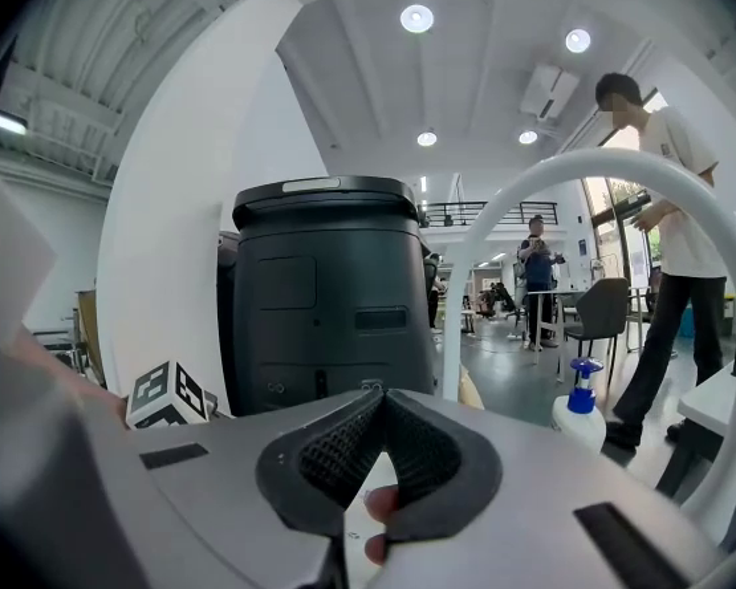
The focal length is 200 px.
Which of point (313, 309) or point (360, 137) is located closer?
point (313, 309)

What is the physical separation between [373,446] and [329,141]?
6740mm

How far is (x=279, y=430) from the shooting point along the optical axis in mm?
65

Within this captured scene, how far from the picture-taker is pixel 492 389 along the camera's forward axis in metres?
1.453

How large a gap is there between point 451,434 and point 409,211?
49.5 cm

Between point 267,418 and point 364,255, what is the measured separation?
41.3 centimetres

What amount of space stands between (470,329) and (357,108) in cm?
595.1

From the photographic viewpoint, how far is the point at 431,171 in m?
5.501

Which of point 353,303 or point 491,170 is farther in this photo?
point 491,170

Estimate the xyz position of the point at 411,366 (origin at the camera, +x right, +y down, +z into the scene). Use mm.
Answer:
(103, 174, 456)

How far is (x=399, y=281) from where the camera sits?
1.522 ft

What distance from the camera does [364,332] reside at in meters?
0.448

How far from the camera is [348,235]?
458 mm

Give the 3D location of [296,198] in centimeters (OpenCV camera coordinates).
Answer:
(-16.4, -21.6, 41.7)

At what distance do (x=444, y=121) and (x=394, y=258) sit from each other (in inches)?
228.56

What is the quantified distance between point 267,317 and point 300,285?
11.5cm

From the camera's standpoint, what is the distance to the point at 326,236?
45.7 cm

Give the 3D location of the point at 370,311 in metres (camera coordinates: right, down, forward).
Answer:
(0.006, 0.038, 0.451)

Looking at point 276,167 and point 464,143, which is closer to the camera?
point 276,167

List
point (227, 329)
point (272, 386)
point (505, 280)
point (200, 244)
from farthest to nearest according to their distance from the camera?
1. point (505, 280)
2. point (227, 329)
3. point (272, 386)
4. point (200, 244)

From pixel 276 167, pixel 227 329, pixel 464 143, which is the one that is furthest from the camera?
pixel 464 143

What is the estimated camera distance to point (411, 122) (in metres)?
4.146

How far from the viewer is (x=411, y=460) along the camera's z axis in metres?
0.078
